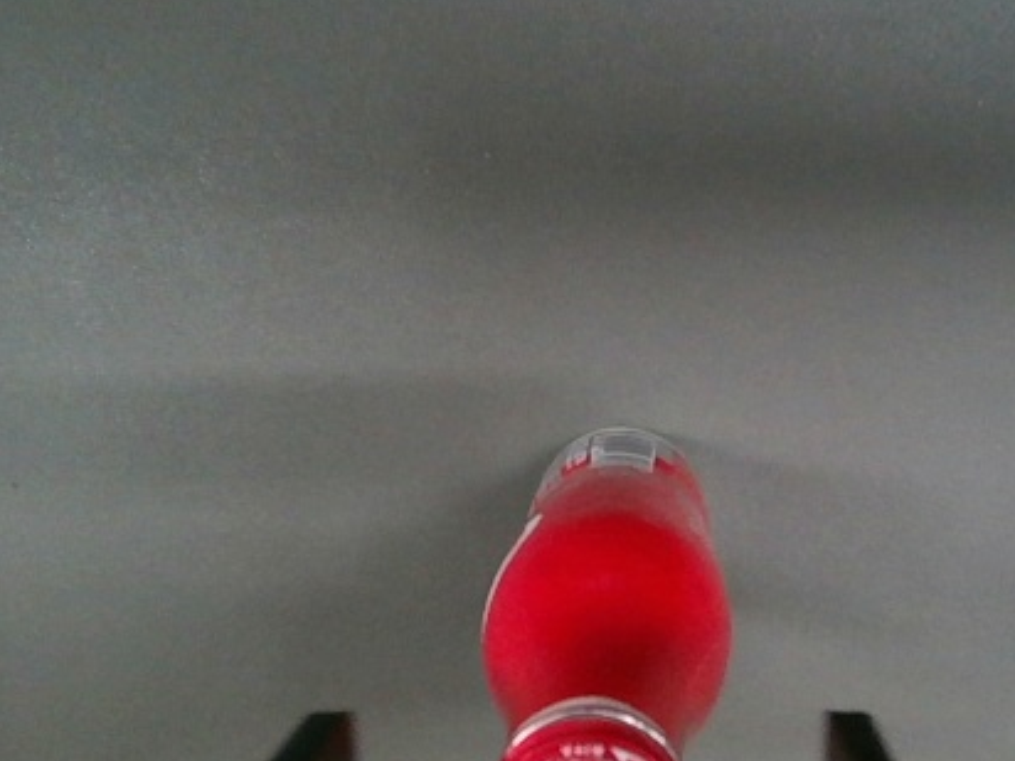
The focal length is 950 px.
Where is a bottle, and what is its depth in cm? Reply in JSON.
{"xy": [607, 614], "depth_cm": 15.7}
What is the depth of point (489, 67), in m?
0.281
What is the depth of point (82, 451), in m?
0.298
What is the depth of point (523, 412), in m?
0.297
